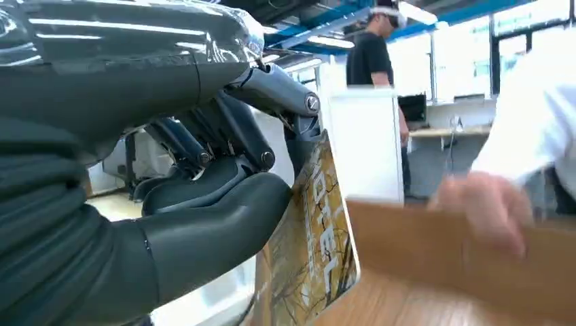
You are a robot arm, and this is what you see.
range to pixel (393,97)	50.5 centimetres.
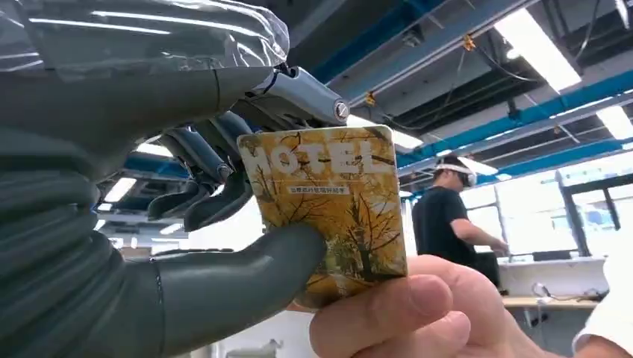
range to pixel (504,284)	238.1 centimetres.
